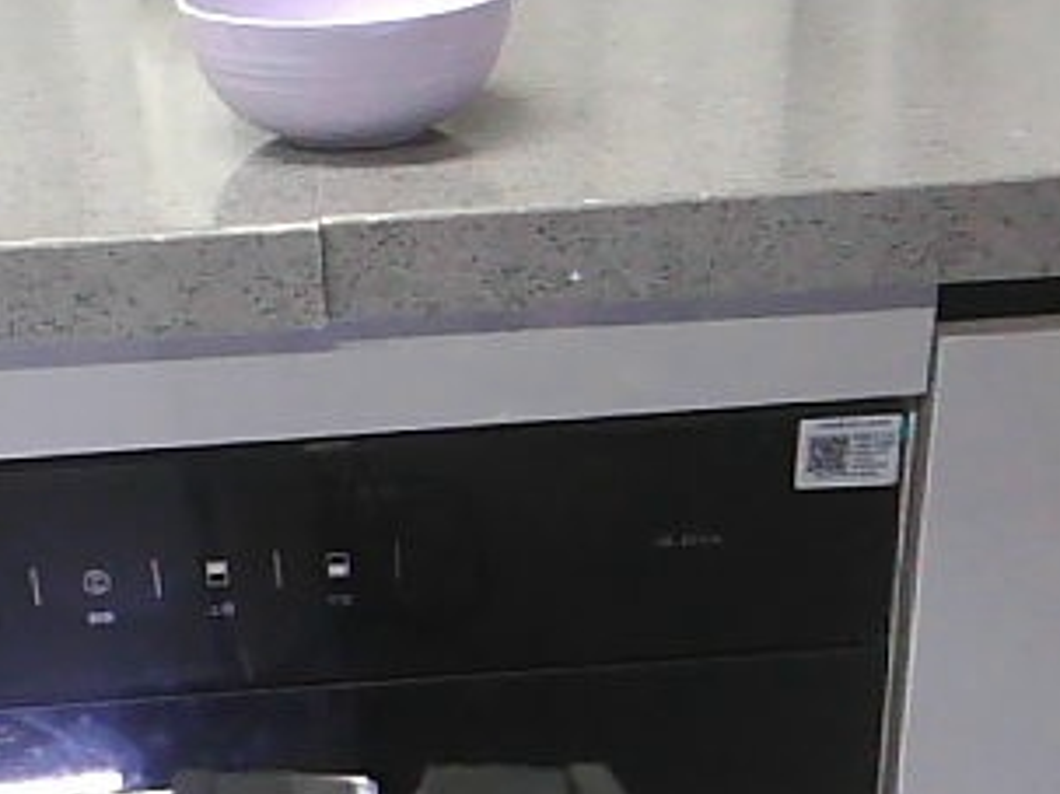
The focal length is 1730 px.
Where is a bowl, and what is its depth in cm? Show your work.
Location: (344, 54)
Endpoints: (197, 52), (498, 52)
Size in the image = 498 - 197 = 301 px
Real size ≈ 11.5 cm
Distance from the camera = focal length · real size / size in the image = 1730 · 11.5 / 301 = 66.1 cm
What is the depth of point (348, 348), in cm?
63.7
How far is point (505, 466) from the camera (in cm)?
66.3
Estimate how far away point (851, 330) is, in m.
0.645
